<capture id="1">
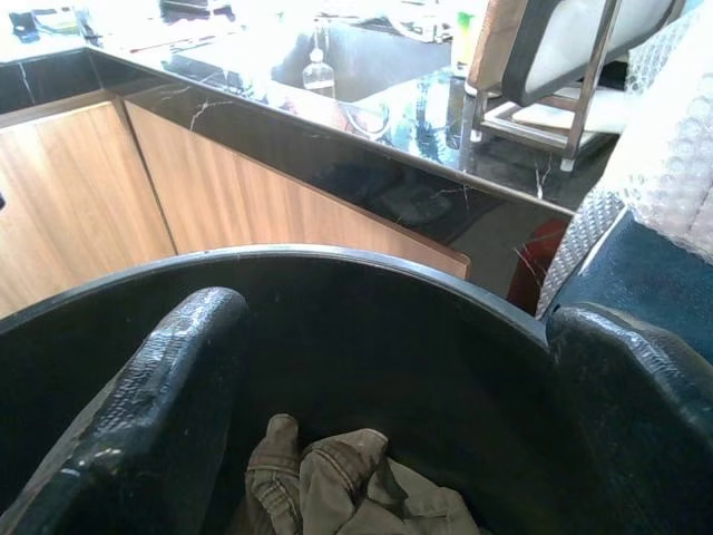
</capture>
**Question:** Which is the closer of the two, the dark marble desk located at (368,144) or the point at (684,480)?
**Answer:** point at (684,480)

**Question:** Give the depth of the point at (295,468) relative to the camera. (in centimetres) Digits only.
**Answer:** 27.6

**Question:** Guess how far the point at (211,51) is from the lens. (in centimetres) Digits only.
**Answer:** 103.5

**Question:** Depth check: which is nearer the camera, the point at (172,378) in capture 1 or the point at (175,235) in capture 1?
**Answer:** point at (172,378) in capture 1

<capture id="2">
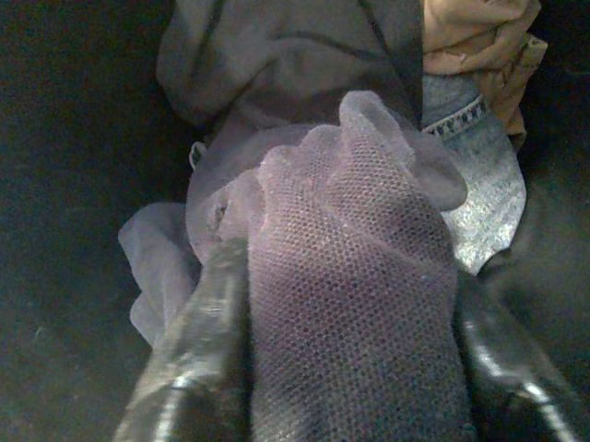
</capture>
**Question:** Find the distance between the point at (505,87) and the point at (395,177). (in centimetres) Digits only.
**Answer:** 24.8

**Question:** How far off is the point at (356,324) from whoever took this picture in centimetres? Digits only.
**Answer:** 6.0

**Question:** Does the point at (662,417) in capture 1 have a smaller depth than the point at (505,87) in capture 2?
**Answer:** yep

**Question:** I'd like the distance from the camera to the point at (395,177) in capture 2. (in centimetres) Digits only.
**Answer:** 7.0

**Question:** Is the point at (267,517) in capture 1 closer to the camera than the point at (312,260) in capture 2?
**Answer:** nope

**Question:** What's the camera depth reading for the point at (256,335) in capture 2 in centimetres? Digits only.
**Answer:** 6.4

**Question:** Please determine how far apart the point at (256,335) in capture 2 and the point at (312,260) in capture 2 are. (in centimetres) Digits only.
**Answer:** 1.6

